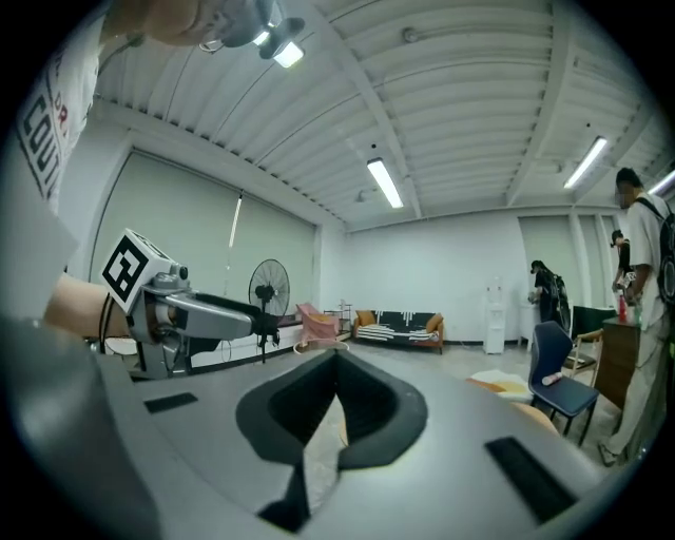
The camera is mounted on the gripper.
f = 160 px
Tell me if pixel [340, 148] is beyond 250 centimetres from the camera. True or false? false
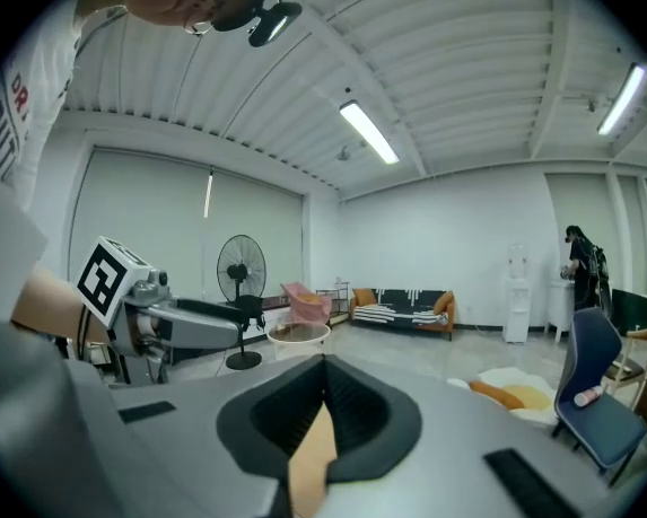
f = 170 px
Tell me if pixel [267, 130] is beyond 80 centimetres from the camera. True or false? true
